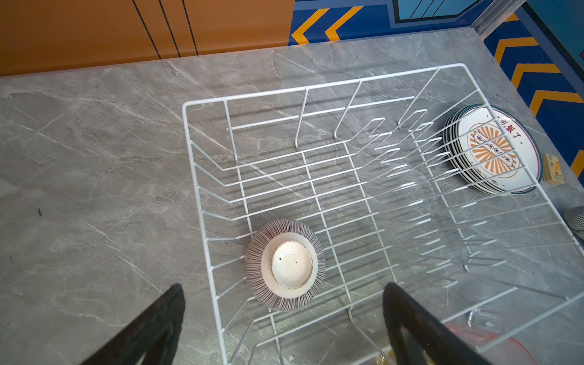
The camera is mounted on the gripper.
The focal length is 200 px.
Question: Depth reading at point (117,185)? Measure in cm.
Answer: 31.3 centimetres.

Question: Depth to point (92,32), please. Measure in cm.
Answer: 34.1 centimetres.

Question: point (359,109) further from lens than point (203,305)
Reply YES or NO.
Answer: YES.

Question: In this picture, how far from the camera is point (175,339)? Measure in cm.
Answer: 8.6 centimetres.

